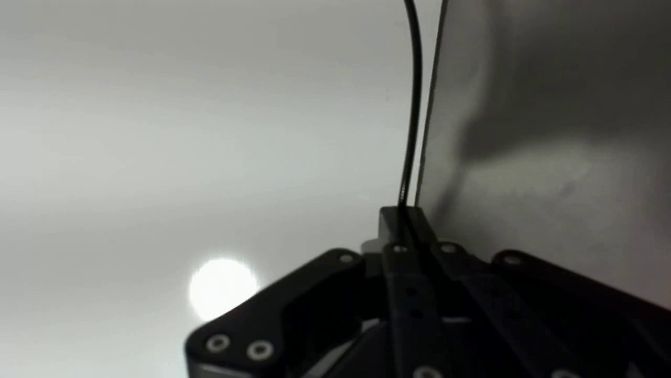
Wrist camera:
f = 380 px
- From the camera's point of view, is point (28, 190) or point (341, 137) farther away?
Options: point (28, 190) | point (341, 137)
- point (28, 190)
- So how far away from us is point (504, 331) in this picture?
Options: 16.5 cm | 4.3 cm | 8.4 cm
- 8.4 cm
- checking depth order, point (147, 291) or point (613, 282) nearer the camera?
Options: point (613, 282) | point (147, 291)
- point (613, 282)
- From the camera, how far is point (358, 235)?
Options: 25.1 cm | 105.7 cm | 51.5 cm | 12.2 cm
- 25.1 cm
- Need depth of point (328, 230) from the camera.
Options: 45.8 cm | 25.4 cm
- 25.4 cm
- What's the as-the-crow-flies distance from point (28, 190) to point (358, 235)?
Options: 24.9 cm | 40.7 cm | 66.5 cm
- 24.9 cm
